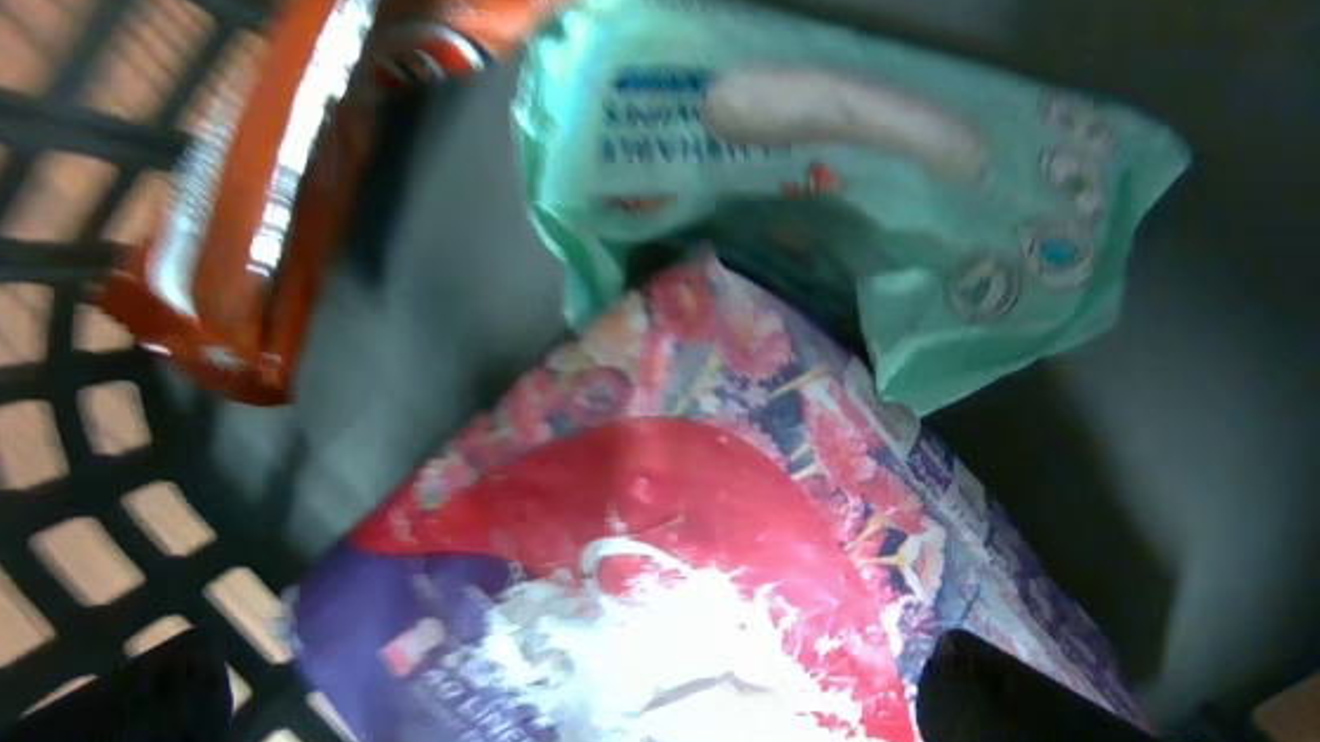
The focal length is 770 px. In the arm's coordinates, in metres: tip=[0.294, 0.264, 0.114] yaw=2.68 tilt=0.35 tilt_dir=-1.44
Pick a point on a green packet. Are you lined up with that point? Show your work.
Green packet: at (924, 190)
Where the gripper would land: (608, 569)
Gap right in the picture ~ 0.050 m
Gap up in the picture ~ 0.064 m
Picture right, in the arm's axes = (cos(yaw), sin(yaw)) = (cos(2.68), sin(2.68)) = (-0.895, 0.445)
Picture up, in the arm's axes = (-sin(yaw), cos(yaw)) = (-0.445, -0.895)
Move = gap right * picture right + gap up * picture up = 0.050 * (-0.895, 0.445) + 0.064 * (-0.445, -0.895) = (-0.073, -0.035) m
New position = tip + move = (0.294, 0.264) + (-0.073, -0.035) = (0.221, 0.229) m
Distance to move = sqrt((-0.073)**2 + (-0.035)**2) = 0.081 m
Lined up (within 0.02 m)? 0.081 >= 0.02, so no
